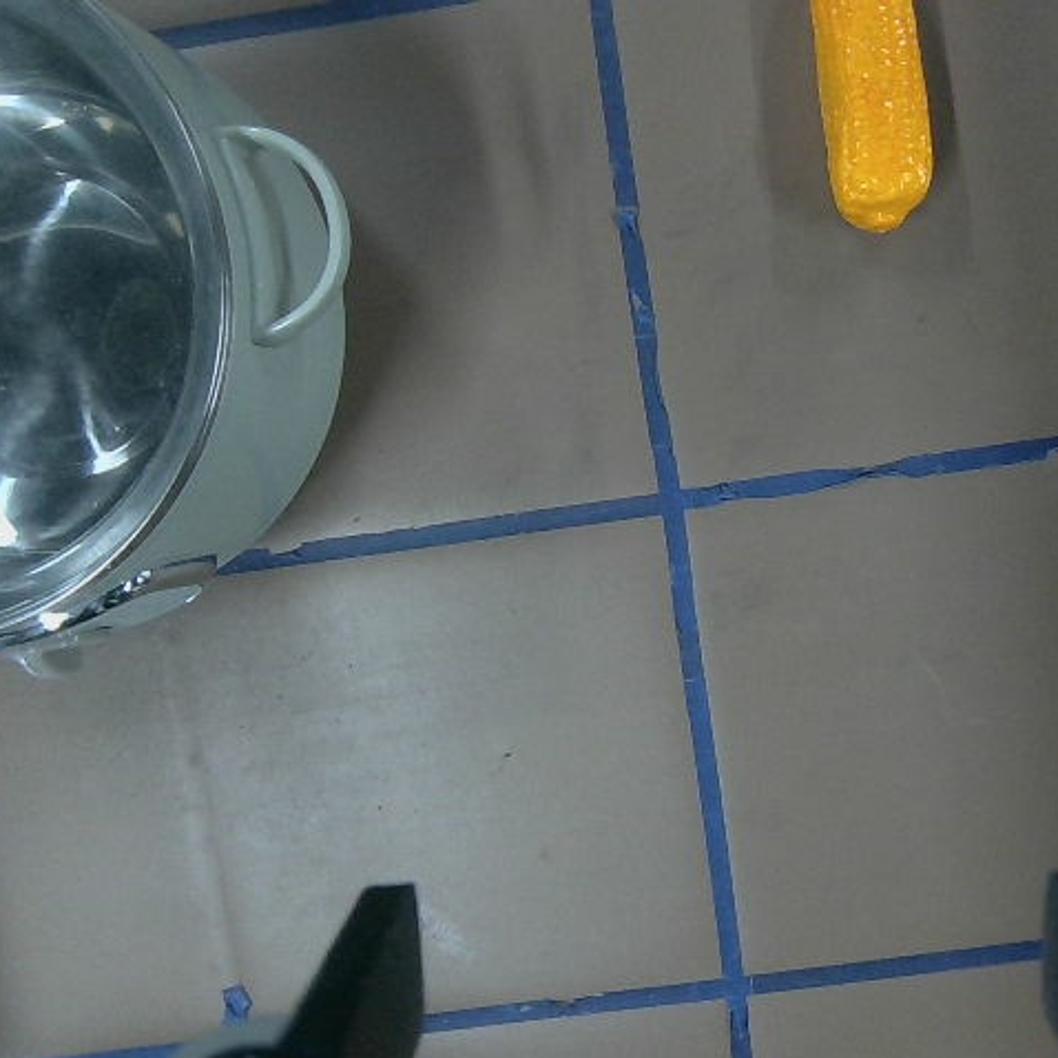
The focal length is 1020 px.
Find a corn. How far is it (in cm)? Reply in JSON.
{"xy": [868, 38], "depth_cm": 41.5}
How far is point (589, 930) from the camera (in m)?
0.493
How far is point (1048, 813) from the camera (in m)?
0.482
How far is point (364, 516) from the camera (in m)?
0.476
